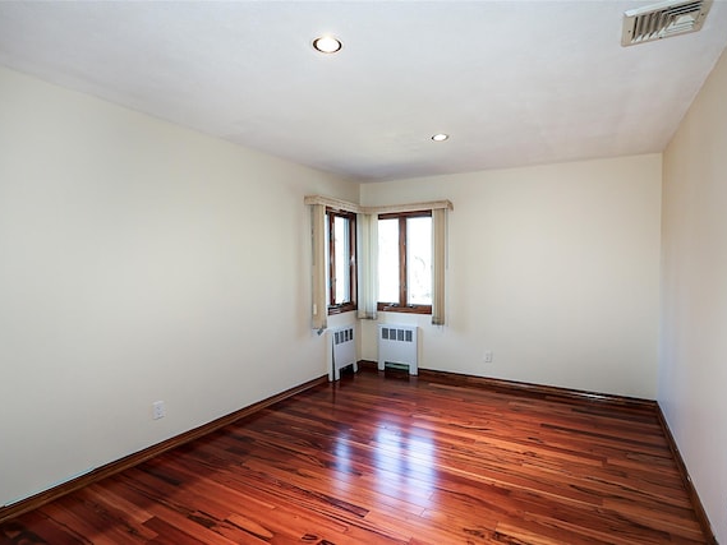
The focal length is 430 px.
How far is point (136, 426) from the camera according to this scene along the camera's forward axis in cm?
295

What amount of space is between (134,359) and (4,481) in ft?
3.03

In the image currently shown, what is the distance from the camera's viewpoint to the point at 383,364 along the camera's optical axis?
18.1 feet

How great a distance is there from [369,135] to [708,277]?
7.89 feet

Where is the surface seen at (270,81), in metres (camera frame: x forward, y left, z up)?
(2.39, 0.53, 1.08)

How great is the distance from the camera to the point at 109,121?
8.93ft

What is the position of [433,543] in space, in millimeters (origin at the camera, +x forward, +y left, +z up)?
(2158, -352, -1364)

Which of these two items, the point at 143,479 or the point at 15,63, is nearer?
the point at 15,63

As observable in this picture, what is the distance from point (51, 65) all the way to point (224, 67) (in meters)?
0.91

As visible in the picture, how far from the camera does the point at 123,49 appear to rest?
2.02 meters

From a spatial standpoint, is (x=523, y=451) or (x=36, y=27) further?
(x=523, y=451)

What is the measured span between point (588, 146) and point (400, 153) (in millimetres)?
1645

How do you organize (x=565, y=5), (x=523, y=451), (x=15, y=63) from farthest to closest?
(x=523, y=451), (x=15, y=63), (x=565, y=5)

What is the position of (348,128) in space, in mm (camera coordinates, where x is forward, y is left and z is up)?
(3260, 120, 1103)

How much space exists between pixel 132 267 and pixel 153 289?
9.1 inches

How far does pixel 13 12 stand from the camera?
5.65ft

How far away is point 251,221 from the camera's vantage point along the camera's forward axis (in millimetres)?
3921

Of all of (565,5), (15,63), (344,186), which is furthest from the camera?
(344,186)

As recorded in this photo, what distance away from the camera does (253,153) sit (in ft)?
12.8

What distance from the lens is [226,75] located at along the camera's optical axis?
2.32 metres

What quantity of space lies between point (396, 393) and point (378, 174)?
2.49m

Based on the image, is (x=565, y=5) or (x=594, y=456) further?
(x=594, y=456)

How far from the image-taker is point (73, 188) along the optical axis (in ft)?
8.37
